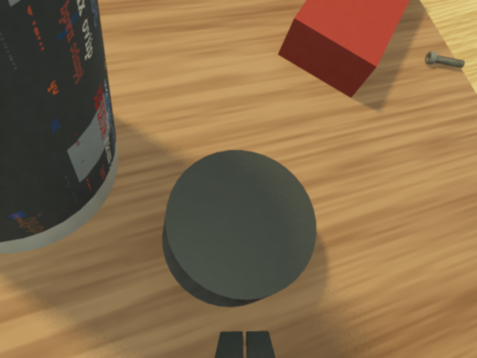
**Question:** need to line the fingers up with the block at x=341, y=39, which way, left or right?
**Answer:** right

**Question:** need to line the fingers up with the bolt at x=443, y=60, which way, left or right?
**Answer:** right

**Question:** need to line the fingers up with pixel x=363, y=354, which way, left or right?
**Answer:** right

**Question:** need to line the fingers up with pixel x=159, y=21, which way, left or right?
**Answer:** left

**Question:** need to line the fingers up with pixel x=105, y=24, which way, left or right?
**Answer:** left

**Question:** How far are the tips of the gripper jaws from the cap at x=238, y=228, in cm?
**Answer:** ~3.4 cm

